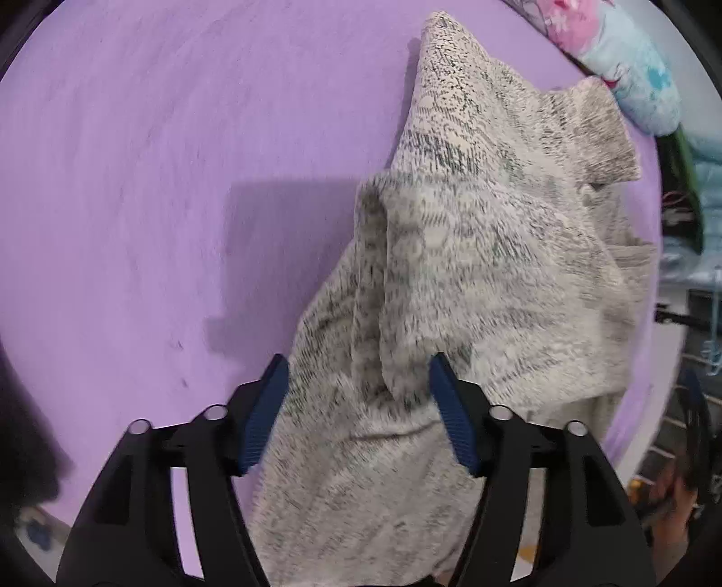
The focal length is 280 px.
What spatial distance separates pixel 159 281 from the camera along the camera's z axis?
0.144 metres

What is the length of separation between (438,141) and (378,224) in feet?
0.241

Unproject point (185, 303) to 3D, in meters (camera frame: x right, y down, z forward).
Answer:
(-0.107, 0.004, 0.151)

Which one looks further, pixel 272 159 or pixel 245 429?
pixel 272 159

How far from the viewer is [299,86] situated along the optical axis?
0.151 meters

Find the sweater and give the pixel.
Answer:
(497, 271)

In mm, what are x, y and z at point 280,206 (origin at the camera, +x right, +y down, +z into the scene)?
(-46, -55, 160)

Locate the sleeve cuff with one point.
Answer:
[608,135]

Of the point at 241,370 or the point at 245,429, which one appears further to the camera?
the point at 241,370

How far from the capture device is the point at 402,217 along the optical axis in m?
0.112

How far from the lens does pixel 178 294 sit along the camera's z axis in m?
0.149

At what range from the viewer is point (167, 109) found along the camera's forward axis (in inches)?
4.92

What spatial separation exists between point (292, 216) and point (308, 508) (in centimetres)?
20.7

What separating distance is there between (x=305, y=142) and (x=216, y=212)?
7.1cm

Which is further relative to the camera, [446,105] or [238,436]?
[446,105]

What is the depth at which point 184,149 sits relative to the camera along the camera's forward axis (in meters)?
0.135

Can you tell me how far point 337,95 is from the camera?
0.159 meters

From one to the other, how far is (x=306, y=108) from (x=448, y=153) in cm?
9.8

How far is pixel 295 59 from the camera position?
147 millimetres
